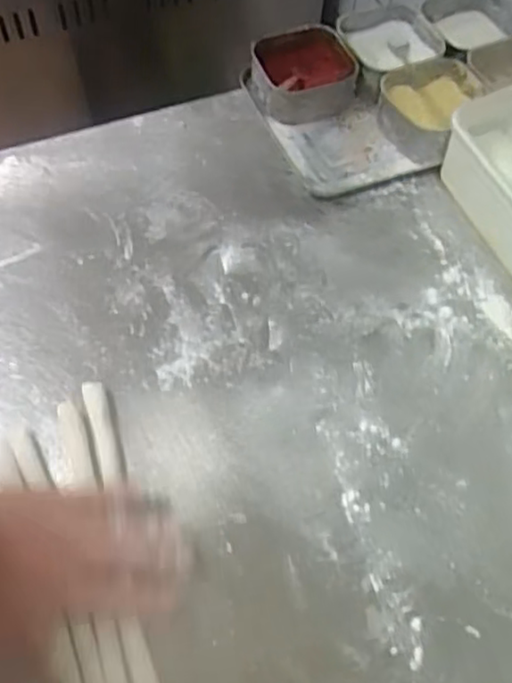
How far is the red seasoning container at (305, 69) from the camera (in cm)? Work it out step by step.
Opposite edges: (250, 75), (358, 75)
Physical size: about 11.6 cm
Size in the image = 358 - 250 = 108 px
Focal length: about 680 px
Depth = focal length * physical size / size in the image = 680 * 11.6 / 108 = 73.0 cm
